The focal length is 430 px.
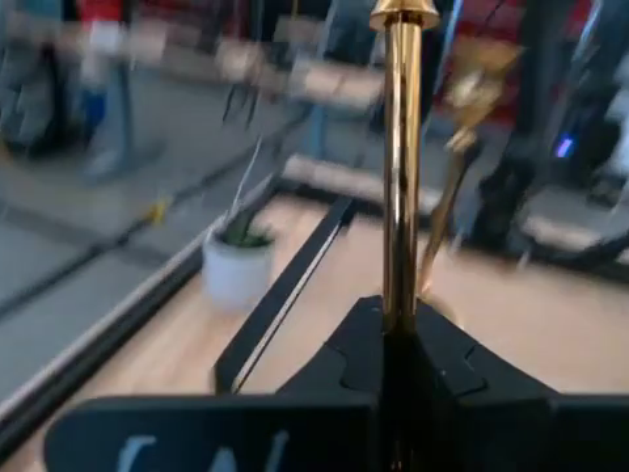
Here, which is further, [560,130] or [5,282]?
[5,282]

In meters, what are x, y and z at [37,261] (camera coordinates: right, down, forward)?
(-1.147, 0.106, 1.859)

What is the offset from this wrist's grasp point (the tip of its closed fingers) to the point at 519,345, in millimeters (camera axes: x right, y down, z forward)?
(218, 107, 363)

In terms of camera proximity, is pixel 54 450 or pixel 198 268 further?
pixel 198 268

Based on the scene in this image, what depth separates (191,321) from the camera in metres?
0.447

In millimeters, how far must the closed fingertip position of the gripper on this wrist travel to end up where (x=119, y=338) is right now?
367

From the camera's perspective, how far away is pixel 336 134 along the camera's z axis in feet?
11.611

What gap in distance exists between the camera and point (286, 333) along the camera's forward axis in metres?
0.448

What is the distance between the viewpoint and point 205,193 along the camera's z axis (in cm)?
258.3

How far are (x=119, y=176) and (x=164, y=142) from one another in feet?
2.074

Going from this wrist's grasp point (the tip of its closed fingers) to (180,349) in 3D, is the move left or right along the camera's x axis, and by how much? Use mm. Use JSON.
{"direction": "left", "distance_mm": 146}

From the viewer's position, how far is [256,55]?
2.181 metres

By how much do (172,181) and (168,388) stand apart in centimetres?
244.1

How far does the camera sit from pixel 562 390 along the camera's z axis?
0.415 m

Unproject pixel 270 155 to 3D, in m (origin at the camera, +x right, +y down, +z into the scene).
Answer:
(-0.321, -0.607, 3.242)

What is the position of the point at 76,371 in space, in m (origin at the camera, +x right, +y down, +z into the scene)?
(-0.195, 0.112, 0.366)

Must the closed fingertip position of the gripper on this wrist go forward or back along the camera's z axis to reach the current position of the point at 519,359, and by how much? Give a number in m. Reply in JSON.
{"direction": "forward", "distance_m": 0.340}

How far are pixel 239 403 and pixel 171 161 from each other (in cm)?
304.5

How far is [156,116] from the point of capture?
356.0 centimetres

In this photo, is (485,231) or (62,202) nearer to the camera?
(485,231)

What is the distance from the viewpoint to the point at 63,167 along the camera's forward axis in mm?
2619

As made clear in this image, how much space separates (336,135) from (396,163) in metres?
3.544

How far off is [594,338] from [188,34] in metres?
2.147

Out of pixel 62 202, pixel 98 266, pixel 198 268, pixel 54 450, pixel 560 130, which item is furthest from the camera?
pixel 62 202

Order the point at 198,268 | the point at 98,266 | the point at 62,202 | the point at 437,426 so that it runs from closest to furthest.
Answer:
the point at 437,426 → the point at 198,268 → the point at 98,266 → the point at 62,202

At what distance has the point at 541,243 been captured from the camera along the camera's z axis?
0.664 m

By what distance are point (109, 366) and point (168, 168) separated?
2.571 meters
